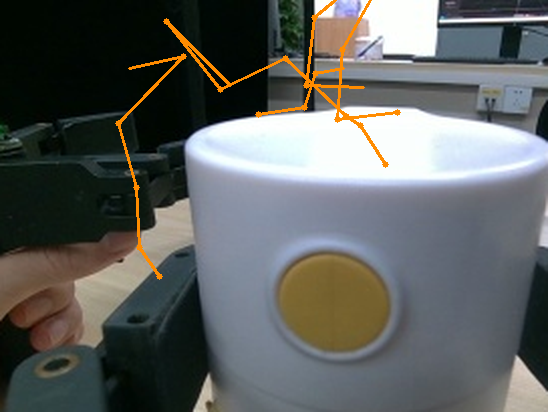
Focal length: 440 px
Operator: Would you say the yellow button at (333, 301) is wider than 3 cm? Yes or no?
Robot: no
